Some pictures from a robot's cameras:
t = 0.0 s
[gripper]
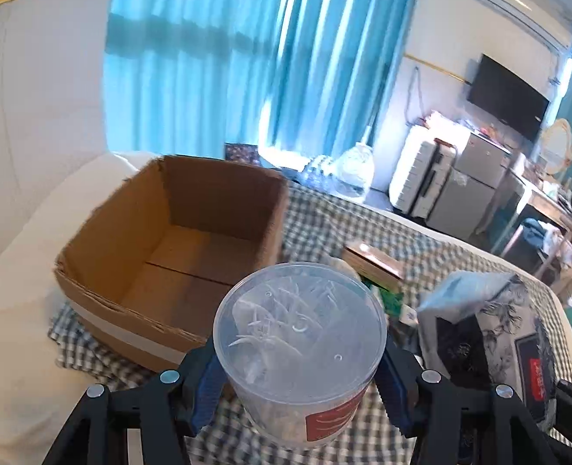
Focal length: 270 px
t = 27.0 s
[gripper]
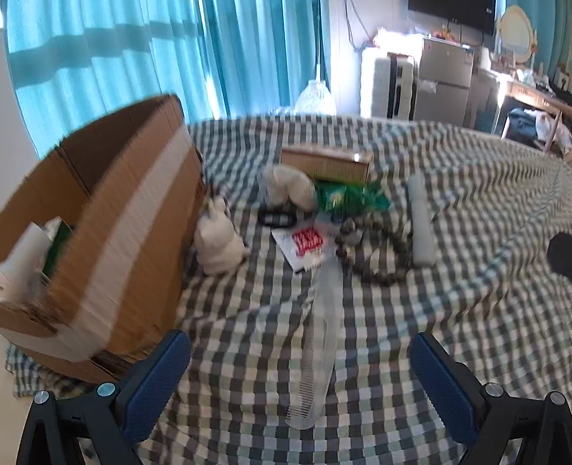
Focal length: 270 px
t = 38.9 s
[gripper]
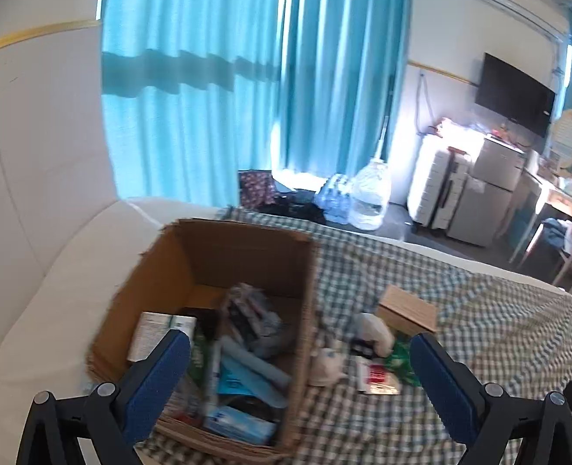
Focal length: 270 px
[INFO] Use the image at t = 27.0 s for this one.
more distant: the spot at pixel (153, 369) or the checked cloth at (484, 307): The checked cloth at (484, 307)
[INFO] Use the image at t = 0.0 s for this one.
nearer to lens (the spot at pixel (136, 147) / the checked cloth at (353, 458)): The checked cloth at (353, 458)
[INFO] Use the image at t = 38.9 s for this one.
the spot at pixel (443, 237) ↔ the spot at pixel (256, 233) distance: 179 centimeters
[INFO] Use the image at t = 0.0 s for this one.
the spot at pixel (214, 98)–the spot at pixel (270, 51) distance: 84 centimeters
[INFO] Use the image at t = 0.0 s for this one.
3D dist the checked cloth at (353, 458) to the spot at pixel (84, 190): 76 centimeters
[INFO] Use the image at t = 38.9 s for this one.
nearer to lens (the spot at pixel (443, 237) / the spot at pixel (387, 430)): The spot at pixel (387, 430)
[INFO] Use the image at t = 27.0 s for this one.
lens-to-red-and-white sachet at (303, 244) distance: 28 centimeters
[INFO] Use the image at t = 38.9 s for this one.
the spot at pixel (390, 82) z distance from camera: 167 centimeters
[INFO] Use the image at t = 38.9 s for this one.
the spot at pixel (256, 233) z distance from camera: 38 centimeters
